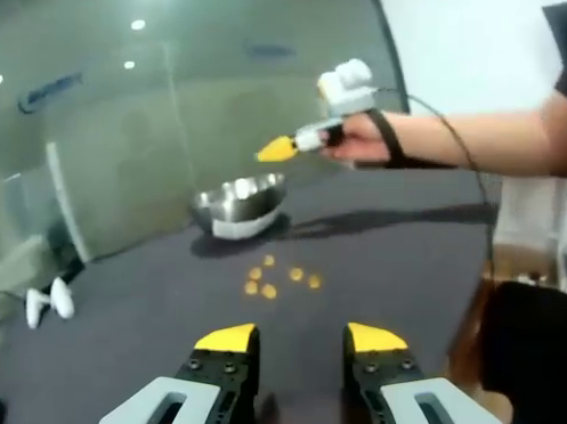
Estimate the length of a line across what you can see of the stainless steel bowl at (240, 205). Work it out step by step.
Physical span ≈ 13.7 cm
Opposite edges: (203, 214), (282, 202)
Apparent span = √((282 - 203)² + (214 - 202)²) = 80 px
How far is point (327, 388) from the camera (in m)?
0.137
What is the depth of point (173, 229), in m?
0.629
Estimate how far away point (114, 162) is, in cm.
52.6
